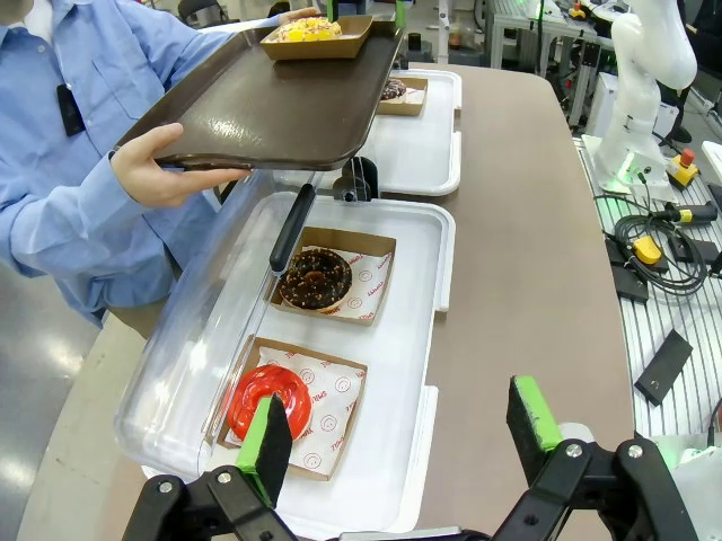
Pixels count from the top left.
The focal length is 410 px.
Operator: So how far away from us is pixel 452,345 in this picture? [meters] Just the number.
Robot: 0.485
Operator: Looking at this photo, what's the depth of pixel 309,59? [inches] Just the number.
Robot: 20.4
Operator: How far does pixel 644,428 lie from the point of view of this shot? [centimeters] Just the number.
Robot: 52.9
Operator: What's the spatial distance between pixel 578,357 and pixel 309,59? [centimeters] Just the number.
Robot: 54.5
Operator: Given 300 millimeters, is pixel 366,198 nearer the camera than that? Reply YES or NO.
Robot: NO
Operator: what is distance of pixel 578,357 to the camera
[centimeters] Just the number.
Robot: 47.1
